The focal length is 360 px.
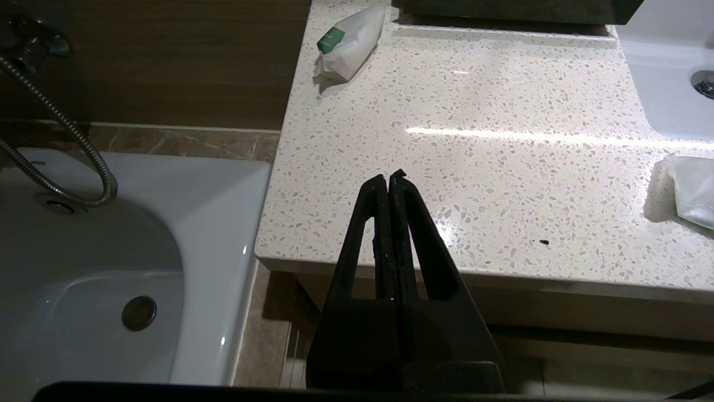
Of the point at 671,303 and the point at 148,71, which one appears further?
the point at 148,71

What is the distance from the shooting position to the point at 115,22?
1.520 feet

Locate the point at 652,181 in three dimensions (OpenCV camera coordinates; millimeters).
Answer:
(234, -20, 284)

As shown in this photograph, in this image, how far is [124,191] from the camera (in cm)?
57.2

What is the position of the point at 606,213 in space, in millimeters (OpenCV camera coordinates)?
(190, 5, 275)

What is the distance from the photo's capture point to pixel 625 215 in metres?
0.27

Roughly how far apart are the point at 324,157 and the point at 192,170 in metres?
0.36

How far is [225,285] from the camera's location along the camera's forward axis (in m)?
0.49

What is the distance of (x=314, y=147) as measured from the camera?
0.31m

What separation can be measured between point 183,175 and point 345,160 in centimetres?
38.4

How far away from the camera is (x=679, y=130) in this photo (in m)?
0.48

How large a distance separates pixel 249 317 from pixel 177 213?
195mm

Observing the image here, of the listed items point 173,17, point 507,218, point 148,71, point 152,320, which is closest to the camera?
point 507,218

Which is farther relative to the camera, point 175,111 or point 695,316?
point 175,111

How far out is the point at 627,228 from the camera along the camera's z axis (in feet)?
0.88

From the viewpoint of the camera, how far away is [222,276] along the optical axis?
49.7 cm

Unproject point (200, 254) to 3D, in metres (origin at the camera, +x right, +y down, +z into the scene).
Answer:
(-0.222, 0.067, 0.515)

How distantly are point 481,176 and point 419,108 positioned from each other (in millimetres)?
85

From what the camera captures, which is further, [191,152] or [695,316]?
[191,152]

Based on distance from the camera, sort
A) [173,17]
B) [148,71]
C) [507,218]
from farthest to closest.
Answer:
[148,71] > [173,17] > [507,218]

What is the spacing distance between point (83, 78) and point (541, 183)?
26.15 inches

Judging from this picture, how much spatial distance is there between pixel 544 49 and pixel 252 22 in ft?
1.10

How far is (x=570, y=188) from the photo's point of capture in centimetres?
28.5
